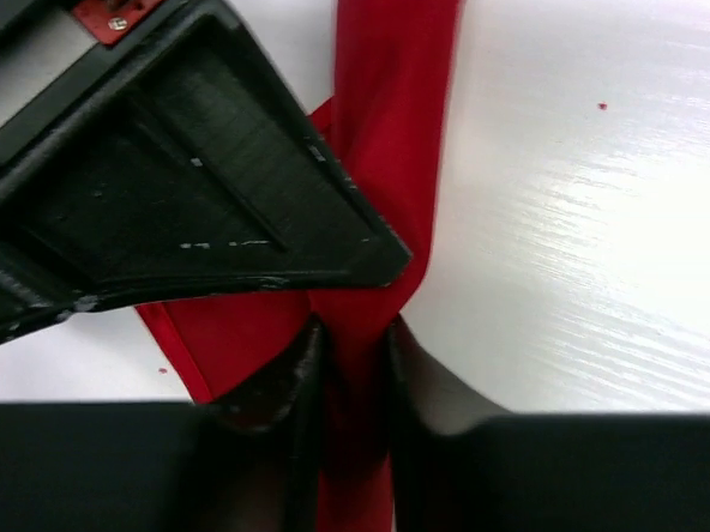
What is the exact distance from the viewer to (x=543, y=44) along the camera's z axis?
0.142m

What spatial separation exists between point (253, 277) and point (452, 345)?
70 millimetres

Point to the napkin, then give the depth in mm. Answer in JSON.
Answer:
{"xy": [387, 116], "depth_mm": 137}

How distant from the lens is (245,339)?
0.173m

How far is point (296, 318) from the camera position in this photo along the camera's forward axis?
0.166 m

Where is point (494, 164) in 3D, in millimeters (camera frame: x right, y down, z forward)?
(44, -32, 146)

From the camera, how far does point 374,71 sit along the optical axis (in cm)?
14.0

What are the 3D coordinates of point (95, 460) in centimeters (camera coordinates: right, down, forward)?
(-1.8, 1.3, 3.2)

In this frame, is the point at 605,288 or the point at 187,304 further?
the point at 187,304

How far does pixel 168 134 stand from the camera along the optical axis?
0.096 meters

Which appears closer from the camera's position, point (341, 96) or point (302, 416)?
point (302, 416)

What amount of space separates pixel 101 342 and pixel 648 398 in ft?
0.652

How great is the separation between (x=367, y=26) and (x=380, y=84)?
0.019 m

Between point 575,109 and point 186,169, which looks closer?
point 186,169

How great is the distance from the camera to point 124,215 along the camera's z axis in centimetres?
9.7

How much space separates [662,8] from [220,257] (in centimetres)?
14.1

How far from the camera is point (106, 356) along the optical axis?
7.65 inches

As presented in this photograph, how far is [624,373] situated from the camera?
0.434 ft
